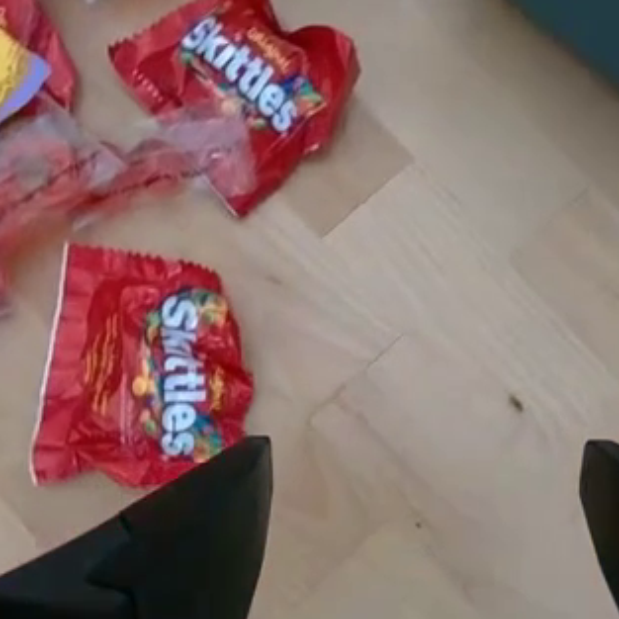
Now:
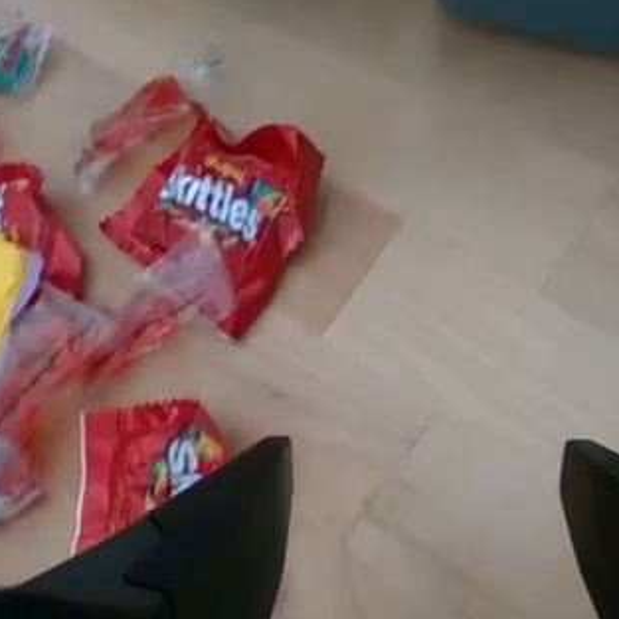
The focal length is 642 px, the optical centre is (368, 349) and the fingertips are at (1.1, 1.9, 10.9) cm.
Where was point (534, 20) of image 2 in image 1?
[569, 28]
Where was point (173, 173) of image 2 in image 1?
[200, 23]
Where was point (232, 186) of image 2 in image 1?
[273, 70]
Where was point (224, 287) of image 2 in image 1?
[243, 166]
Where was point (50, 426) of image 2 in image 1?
[26, 244]
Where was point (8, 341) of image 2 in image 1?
out of view
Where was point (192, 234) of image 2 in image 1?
[216, 100]
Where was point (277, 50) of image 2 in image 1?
out of view
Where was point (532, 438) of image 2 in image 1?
[479, 372]
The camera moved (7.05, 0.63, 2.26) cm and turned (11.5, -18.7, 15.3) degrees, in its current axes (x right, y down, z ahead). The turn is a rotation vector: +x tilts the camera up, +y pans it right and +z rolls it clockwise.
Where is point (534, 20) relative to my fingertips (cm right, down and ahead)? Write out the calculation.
Same point in image 1: (569, 28)
Lens distortion: small
With the camera's turn undone = (569, 28) rotated by (-11.5, 18.7, -15.3) degrees = (713, 72)
Parallax in x = 713 − 534 = 179 px
Pixels from centre = 713 − 368 = 345 px
Depth = (focal length × move right − pixels from centre × move ahead) / parallax = (642 × 7.05 − 345 × 2.26) / 179 = (4526.1 − 779.7) / 179 = 3746.4 / 179 = 20.9 cm
Right of the camera = (x − centre x) × depth / focal length = (534 − 368) × 20.9 / 642 = 5.4 cm
Down from the camera = (y − centre y) × depth / focal length = (20 − 349) × 20.9 / 642 = -10.7 cm
From the fingertips = (right, down, depth) − fingertips = (5.4, -10.7, 20.9) − (1.1, 1.9, 10.9) = (4.3, -12.6, 10.0) cm
Is that point where the fingertips would close? no
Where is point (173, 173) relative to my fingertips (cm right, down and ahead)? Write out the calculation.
Same point in image 1: (200, 23)
Lens distortion: small
With the camera's turn undone = (200, 23) rotated by (-11.5, 18.7, -15.3) degrees = (361, 204)
Parallax in x = 361 − 173 = 188 px
Pixels from centre = 361 − 368 = -7 px
Depth = (focal length × move right − pixels from centre × move ahead) / parallax = (642 × 7.05 − (-7) × 2.26) / 188 = (4526.1 − (-15.82)) / 188 = 4541.92 / 188 = 24.2 cm
Right of the camera = (x − centre x) × depth / focal length = (173 − 368) × 24.2 / 642 = -7.4 cm
Down from the camera = (y − centre y) × depth / focal length = (173 − 349) × 24.2 / 642 = -6.6 cm
From the fingertips = (right, down, depth) − fingertips = (-7.4, -6.6, 24.2) − (1.1, 1.9, 10.9) = (-8.5, -8.5, 13.3) cm
Is that point where the fingertips would close? no
